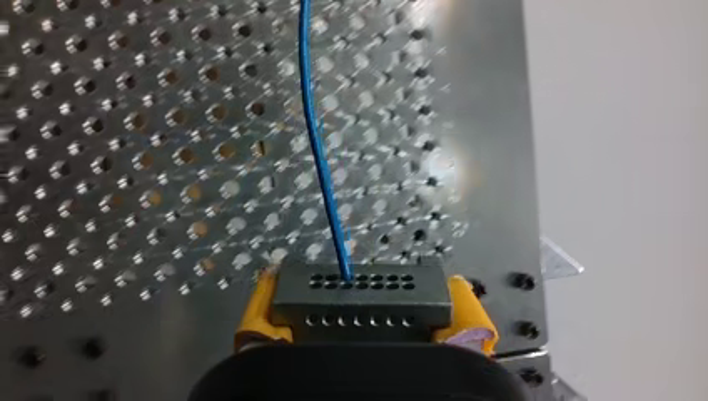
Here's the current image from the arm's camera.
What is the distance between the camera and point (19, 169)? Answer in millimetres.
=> 251 millimetres
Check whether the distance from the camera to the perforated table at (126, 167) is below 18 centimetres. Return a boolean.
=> False
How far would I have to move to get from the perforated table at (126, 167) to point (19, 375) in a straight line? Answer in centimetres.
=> 12.3 centimetres
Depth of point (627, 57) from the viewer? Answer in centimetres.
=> 28.7 centimetres
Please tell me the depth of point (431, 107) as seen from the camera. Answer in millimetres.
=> 275 millimetres
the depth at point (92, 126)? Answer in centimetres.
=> 25.3 centimetres
